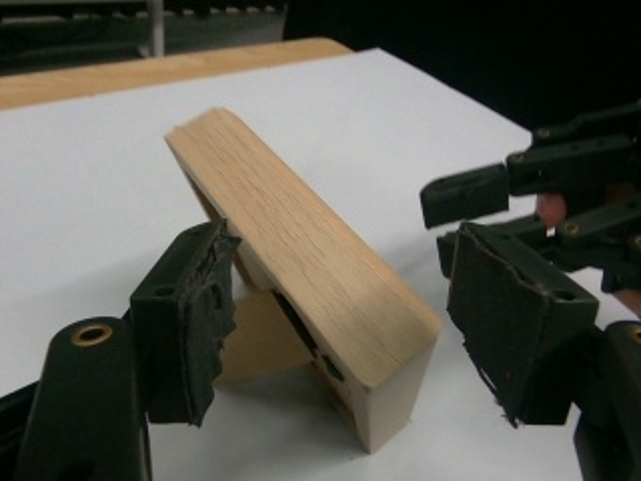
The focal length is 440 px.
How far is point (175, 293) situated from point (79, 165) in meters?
0.287

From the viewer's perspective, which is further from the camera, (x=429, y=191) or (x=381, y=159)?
(x=381, y=159)

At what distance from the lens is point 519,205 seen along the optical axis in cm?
39.7

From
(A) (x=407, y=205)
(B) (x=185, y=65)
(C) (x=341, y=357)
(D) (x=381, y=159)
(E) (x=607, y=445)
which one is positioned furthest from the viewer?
(B) (x=185, y=65)

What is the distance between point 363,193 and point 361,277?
0.789 feet

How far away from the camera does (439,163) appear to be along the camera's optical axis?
0.422m

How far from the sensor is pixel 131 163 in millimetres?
322

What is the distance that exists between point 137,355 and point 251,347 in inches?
4.66

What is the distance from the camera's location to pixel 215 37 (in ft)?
6.967

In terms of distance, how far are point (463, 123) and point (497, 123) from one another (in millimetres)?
52

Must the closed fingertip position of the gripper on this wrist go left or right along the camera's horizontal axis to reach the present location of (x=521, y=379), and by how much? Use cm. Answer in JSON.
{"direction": "right", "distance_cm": 3.0}

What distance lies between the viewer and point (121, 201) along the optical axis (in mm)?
291

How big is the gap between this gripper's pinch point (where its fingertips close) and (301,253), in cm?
1.9

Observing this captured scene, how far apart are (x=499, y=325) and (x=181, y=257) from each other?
0.207 feet

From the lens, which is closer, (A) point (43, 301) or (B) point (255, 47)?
(A) point (43, 301)

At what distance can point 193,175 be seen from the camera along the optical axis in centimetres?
15.4

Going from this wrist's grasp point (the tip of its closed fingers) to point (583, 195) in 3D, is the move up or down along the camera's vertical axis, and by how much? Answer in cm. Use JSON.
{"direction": "up", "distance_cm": 2.8}

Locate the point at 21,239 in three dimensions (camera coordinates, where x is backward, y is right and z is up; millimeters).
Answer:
(-250, -178, 1)

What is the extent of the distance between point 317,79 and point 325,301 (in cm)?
43.4

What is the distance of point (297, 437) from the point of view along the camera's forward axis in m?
0.204

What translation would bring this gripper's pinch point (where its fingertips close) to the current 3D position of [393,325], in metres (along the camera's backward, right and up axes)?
(-0.002, 0.014, -0.015)

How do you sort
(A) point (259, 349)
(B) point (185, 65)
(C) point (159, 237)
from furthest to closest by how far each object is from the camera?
(B) point (185, 65) > (C) point (159, 237) > (A) point (259, 349)

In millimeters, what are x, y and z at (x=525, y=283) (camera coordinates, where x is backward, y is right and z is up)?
(-78, 36, -8)

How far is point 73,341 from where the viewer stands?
0.212ft

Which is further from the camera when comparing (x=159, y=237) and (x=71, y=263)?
(x=159, y=237)

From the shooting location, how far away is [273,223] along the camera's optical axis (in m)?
0.136

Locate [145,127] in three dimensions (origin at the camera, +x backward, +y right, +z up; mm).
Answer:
(-358, -147, 95)
